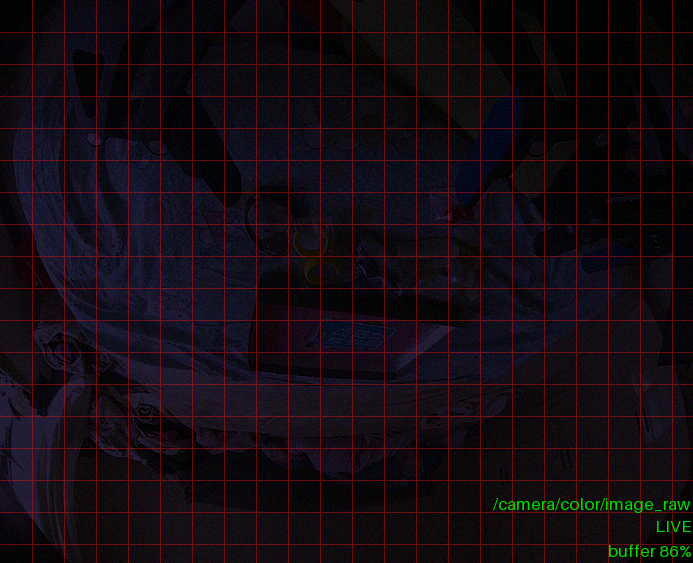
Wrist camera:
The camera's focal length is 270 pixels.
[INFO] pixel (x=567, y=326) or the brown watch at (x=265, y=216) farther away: pixel (x=567, y=326)
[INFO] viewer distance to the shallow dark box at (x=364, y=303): 32.3cm
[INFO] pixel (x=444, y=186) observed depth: 24.9cm
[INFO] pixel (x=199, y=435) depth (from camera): 116.1cm
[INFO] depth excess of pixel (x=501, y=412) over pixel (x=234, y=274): 191.2cm
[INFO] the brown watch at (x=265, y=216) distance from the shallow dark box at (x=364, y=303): 15.4cm
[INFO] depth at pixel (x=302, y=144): 20.6cm
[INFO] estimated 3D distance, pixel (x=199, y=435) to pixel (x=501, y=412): 273.0cm
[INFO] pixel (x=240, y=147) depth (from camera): 19.9cm
